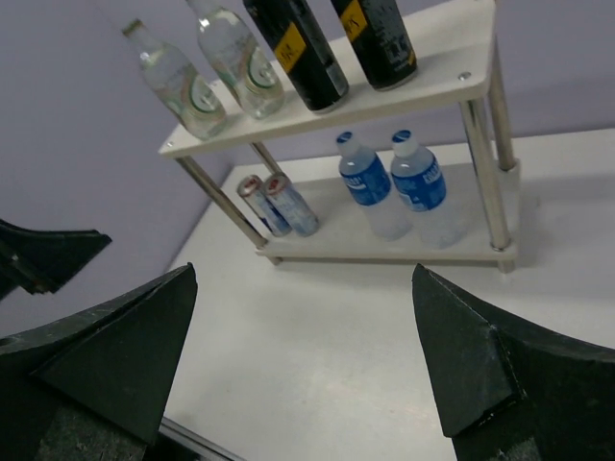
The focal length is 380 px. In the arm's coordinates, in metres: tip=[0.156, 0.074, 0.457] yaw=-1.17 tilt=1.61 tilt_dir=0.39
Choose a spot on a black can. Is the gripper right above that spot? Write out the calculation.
Black can: pixel (286, 23)
Where the gripper would land: below the image
Gap right in the image ≈ -0.031 m
Gap up in the image ≈ 0.309 m
Image right, in the arm's axes = (cos(yaw), sin(yaw)) = (cos(-1.17), sin(-1.17)) = (0.390, -0.921)
Image up, in the arm's axes = (-sin(yaw), cos(yaw)) = (0.921, 0.390)
Move = gap right × image right + gap up × image up = -0.031 × (0.390, -0.921) + 0.309 × (0.921, 0.390) = (0.272, 0.149) m
Goal = tip + move = (0.156, 0.074) + (0.272, 0.149) = (0.428, 0.223) m
Length of the move = √(0.272² + 0.149²) = 0.310 m
Lined up (within 0.02 m)? 0.310 ≥ 0.02, so no
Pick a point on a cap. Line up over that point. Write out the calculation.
Cap: pixel (405, 141)
Where the gripper would land: below the image
Gap right in the image ≈ 0.030 m
Gap up in the image ≈ 0.308 m
Image right, in the arm's axes = (cos(yaw), sin(yaw)) = (cos(-1.17), sin(-1.17)) = (0.390, -0.921)
Image up, in the arm's axes = (-sin(yaw), cos(yaw)) = (0.921, 0.390)
Move = gap right × image right + gap up × image up = 0.030 × (0.390, -0.921) + 0.308 × (0.921, 0.390) = (0.295, 0.092) m
Goal = tip + move = (0.156, 0.074) + (0.295, 0.092) = (0.451, 0.166) m
Length of the move = √(0.295² + 0.092²) = 0.309 m
Lined up already (within 0.02 m)? 0.309 ≥ 0.02, so no
